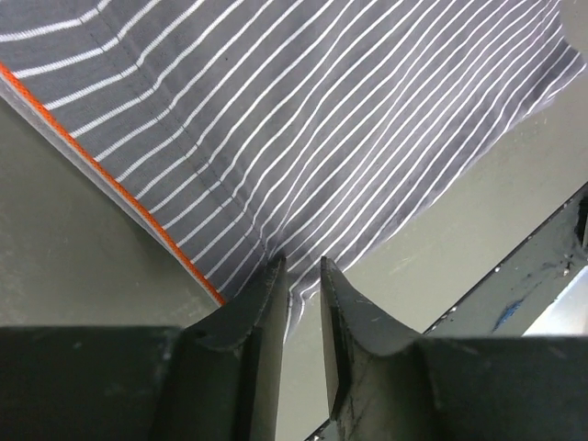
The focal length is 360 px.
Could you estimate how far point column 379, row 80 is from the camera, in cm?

15.4 centimeters

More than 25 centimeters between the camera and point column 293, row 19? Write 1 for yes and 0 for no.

0

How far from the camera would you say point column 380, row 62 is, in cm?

15.1 centimeters

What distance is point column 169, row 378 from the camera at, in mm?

32 millimeters

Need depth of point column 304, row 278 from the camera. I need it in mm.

171 millimeters

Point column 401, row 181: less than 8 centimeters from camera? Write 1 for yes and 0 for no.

0

